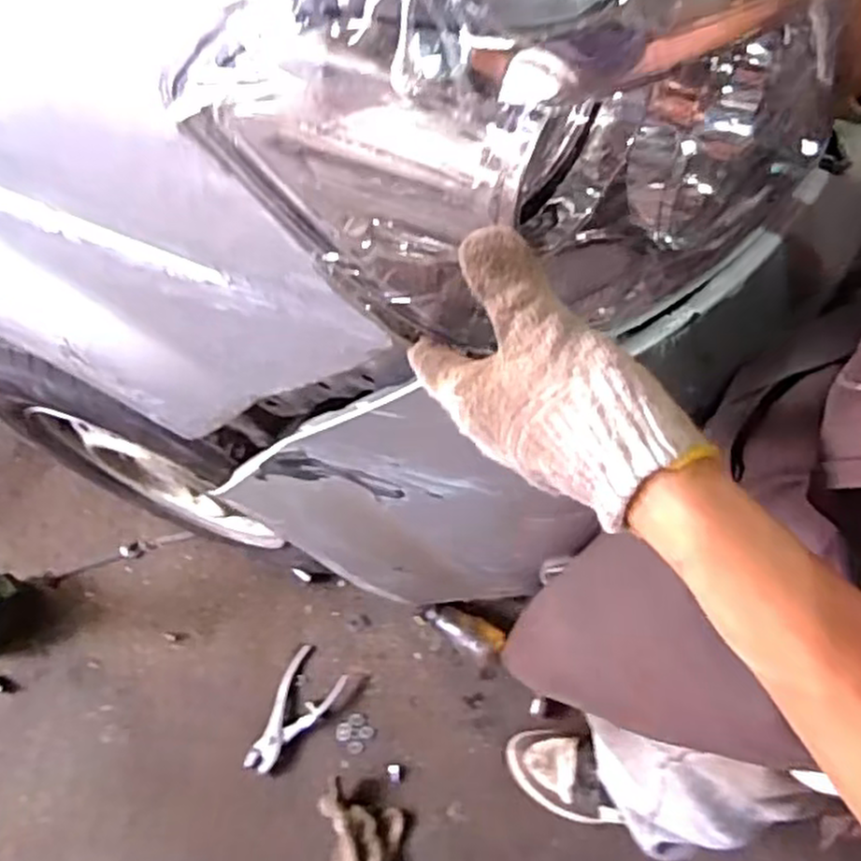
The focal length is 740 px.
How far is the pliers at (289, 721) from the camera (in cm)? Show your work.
Opposite edges: (315, 646), (244, 767)
True span across the line of sight ≈ 23.5 cm
Span in pixels = √((315 - 244)² + (767 - 646)²) = 140 px
Distance = focal length × true span / span in pixels = 740 × 23.5 / 140 = 124.2 cm
